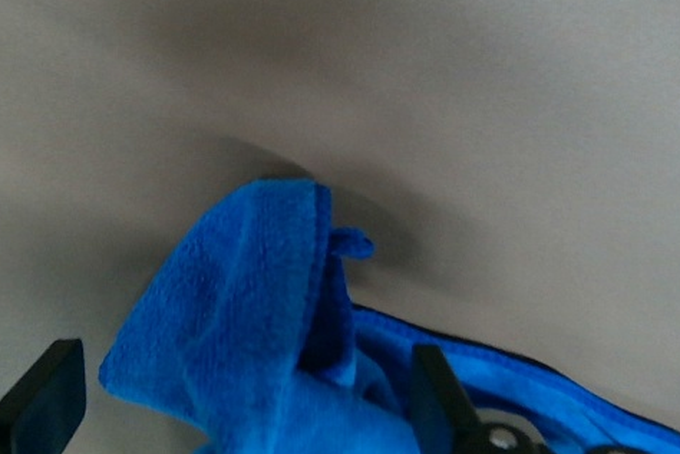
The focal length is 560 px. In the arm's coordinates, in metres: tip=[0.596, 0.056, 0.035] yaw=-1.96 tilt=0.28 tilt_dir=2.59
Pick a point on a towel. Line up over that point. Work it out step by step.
Towel: at (244, 338)
Where the gripper would land: (252, 355)
Offset right in the picture ≈ -0.002 m
Offset up in the picture ≈ 0.012 m
Picture right, in the arm's axes = (cos(yaw), sin(yaw)) = (cos(-1.96), sin(-1.96)) = (-0.379, -0.925)
Picture up, in the arm's axes = (-sin(yaw), cos(yaw)) = (0.925, -0.379)
Move = offset right × picture right + offset up × picture up = -0.002 × (-0.379, -0.925) + 0.012 × (0.925, -0.379) = (0.012, -0.003) m
Target = tip + move = (0.596, 0.056) + (0.012, -0.003) = (0.608, 0.053) m
Distance to move = √(0.012² + (-0.003)²) = 0.012 m
Lined up to begin with (within 0.02 m)? 0.012 < 0.02, so yes
